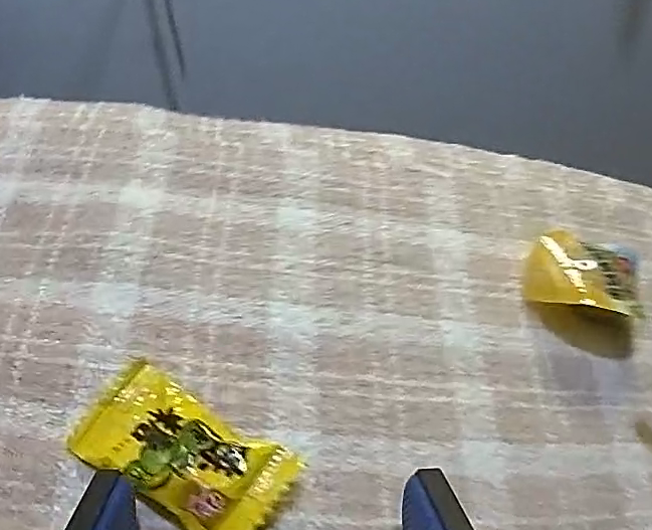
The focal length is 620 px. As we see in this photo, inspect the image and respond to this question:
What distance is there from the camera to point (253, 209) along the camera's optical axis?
0.619 feet

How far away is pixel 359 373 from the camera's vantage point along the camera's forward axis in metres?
0.156

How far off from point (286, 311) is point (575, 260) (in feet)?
0.297

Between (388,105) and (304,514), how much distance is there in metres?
0.589

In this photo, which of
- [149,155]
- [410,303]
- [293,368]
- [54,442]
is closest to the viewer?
[54,442]

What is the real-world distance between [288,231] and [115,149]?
66 millimetres

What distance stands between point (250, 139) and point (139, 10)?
0.446 meters

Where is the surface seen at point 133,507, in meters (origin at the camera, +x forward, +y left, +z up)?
(0.114, 0.039, -0.049)

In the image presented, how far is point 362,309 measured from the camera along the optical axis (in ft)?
0.561

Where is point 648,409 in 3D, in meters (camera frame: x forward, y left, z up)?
(0.168, -0.100, -0.042)

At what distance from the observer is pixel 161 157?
0.645 ft

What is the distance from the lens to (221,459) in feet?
0.405

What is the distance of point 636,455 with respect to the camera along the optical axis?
156mm

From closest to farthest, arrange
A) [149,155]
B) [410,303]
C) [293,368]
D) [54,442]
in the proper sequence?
[54,442] < [293,368] < [410,303] < [149,155]

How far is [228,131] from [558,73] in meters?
0.538

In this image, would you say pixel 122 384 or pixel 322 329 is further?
pixel 322 329

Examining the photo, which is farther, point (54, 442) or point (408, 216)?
point (408, 216)

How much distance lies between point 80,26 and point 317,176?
499 mm

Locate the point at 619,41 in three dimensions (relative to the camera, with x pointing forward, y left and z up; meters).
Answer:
(0.599, -0.327, 0.251)

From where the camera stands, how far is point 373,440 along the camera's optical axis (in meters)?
0.145

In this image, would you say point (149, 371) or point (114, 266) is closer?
point (149, 371)

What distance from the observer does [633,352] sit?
18.2 cm

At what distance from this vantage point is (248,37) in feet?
1.966
